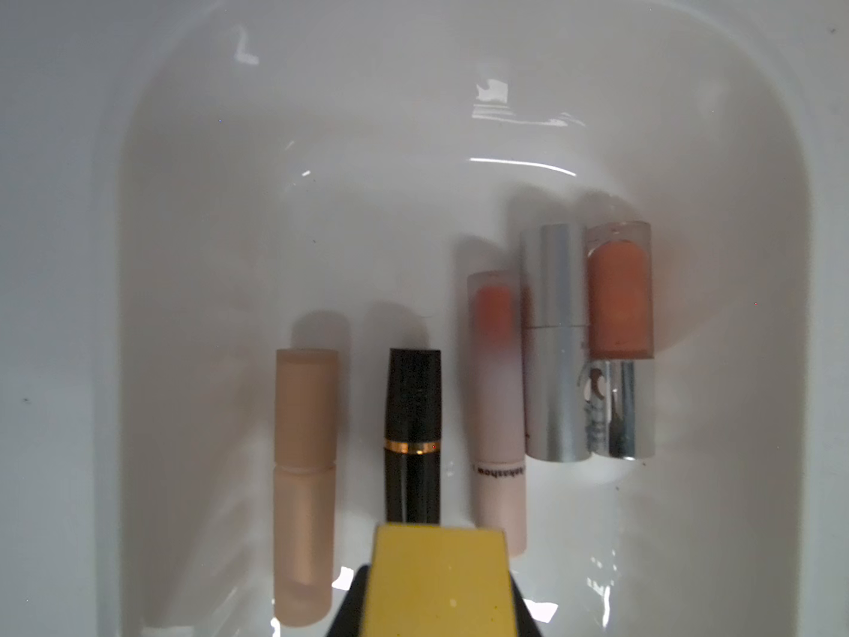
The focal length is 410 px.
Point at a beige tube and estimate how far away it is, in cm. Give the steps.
Position in the image: (302, 446)
Edges: (300, 626), (308, 350)
Span in the image = sqrt((308 - 300)^2 + (626 - 350)^2) = 276 px
True span ≈ 8.6 cm
Depth = focal length * true span / span in the image = 410 * 8.6 / 276 = 12.8 cm
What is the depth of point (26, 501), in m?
0.147
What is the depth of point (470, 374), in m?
0.140
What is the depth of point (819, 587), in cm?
16.7
